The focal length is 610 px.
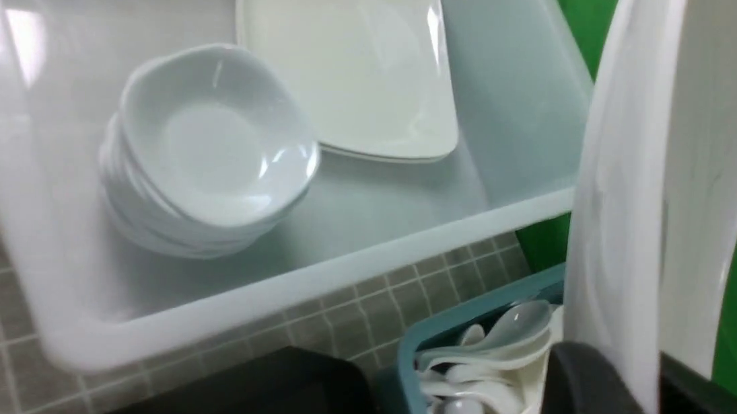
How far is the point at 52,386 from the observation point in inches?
15.97

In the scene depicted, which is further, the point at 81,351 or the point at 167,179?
the point at 167,179

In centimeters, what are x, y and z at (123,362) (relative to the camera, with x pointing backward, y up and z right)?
(-30.3, -7.7, -12.1)

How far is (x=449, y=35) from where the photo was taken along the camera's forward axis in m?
0.683

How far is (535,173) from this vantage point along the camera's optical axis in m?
0.609

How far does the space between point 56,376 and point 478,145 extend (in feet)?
1.489

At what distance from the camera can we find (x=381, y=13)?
0.669 m

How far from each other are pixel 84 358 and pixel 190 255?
0.153 m

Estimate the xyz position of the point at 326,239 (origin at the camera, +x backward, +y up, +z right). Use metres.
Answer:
(-0.558, -0.030, -0.039)

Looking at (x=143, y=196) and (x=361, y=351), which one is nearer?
(x=143, y=196)

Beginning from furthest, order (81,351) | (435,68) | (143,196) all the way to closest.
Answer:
(435,68), (143,196), (81,351)

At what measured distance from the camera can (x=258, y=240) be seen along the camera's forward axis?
521 millimetres

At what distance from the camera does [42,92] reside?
1.523 ft

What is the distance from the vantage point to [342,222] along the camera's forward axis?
57.5 cm

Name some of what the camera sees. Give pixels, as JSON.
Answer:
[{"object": "plate", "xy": [668, 174]}]

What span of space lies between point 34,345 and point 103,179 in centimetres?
12.2

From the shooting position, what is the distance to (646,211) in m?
0.104

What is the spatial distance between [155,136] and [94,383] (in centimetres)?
17.4
